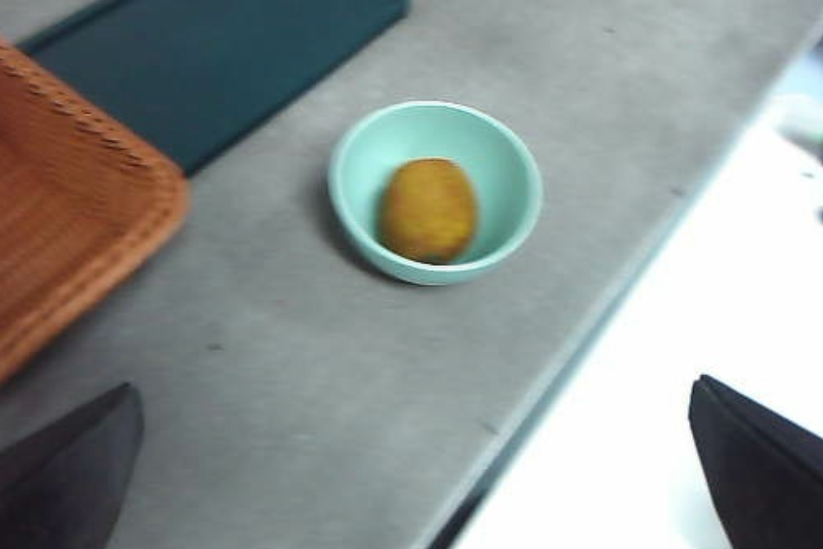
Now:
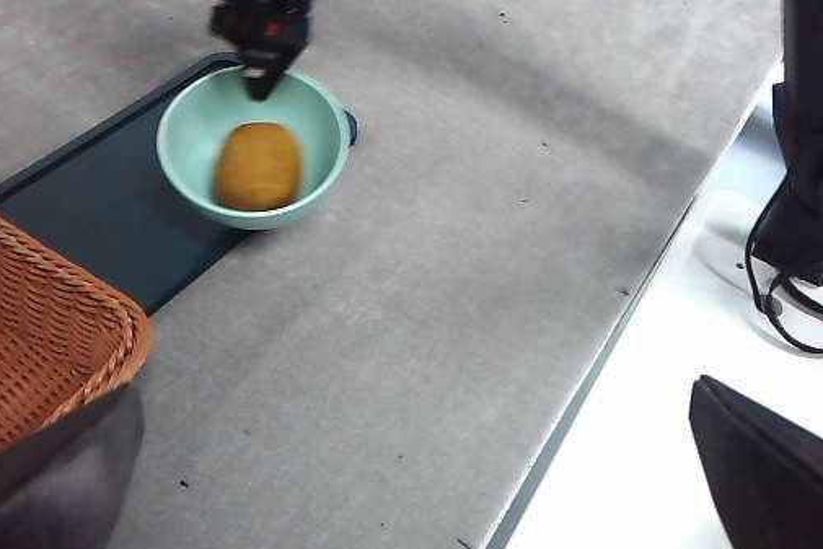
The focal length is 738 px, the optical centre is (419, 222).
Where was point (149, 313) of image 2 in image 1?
[188, 174]
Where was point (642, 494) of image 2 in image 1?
[676, 397]
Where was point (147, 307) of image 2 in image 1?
[188, 166]
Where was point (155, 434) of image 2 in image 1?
[189, 296]
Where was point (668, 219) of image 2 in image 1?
[735, 120]
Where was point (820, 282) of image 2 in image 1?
out of view
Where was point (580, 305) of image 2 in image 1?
[631, 204]
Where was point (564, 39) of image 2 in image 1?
out of view
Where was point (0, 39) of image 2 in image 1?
out of view
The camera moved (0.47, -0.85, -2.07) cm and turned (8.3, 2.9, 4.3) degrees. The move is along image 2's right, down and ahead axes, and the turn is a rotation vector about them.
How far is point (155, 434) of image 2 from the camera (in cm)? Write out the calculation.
Match in image 1: (189, 296)
Lens distortion: small
Corrected for the turn = (189, 296) rotated by (-8.3, -2.9, -4.3) degrees = (151, 428)
Disparity in y = 428 - 434 = -6 px, too small to triangulate
Depth ≈ 43.2 cm
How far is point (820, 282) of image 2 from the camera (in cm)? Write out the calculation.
Match in image 1: out of view, so can't triangulate
Depth ≈ 54.9 cm
